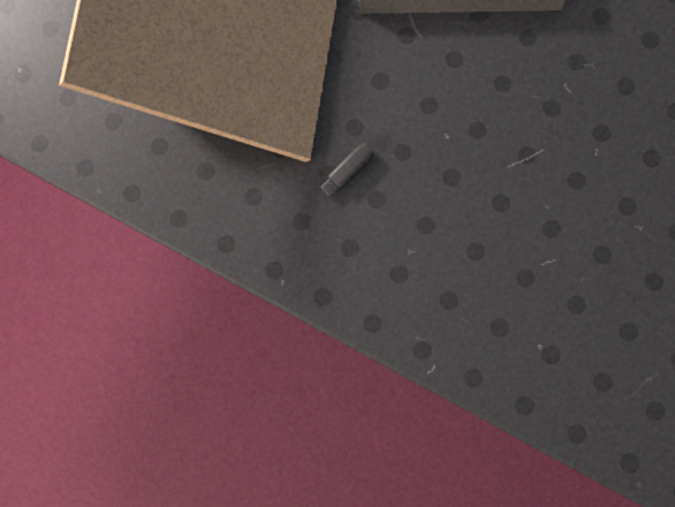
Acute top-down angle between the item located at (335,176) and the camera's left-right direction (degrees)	46 deg
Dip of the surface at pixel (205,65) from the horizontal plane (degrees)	34 deg
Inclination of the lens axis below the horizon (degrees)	80 deg
